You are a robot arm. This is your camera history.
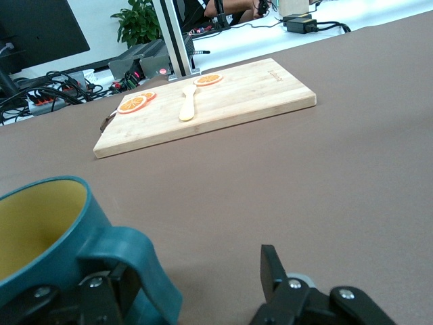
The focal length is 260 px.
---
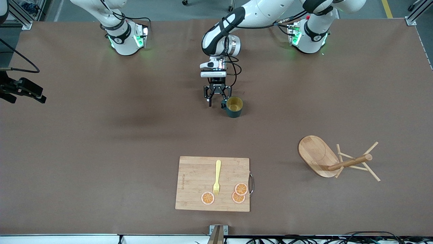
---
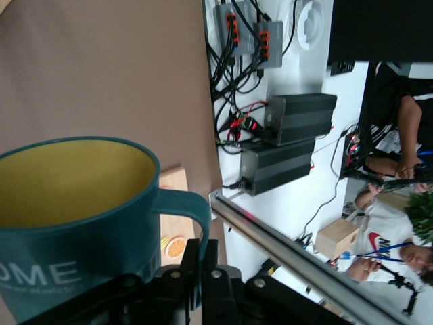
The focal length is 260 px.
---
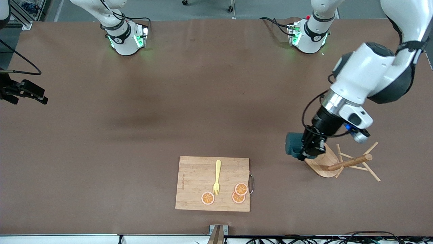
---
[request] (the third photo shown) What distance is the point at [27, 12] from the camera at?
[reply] Roughly 33.0 centimeters.
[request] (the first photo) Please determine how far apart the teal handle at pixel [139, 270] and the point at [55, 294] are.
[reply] Roughly 3.4 centimeters.
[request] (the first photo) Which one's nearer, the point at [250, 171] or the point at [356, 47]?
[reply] The point at [250, 171].
